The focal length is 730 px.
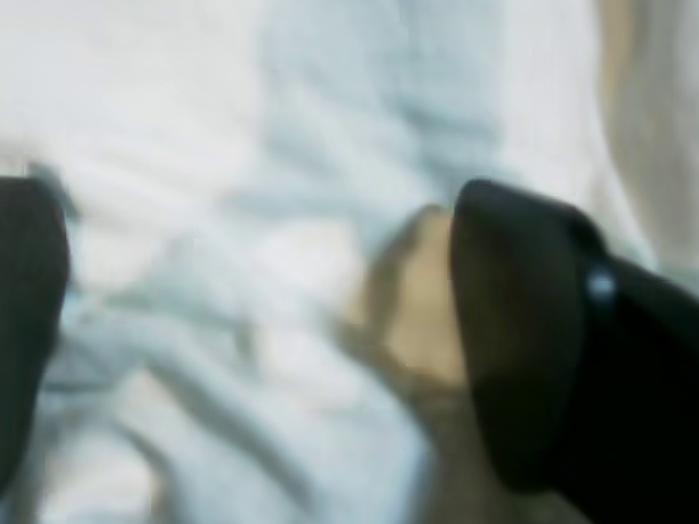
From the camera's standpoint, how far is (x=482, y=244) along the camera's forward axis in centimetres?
10.4

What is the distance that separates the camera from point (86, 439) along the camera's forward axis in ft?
0.38

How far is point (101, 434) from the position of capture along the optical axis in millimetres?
117

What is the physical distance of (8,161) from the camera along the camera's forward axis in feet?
0.42

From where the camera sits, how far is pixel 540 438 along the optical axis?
3.60 inches

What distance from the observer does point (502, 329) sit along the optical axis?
99 millimetres

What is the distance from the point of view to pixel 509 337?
98 mm

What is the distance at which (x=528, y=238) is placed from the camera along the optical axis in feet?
0.30
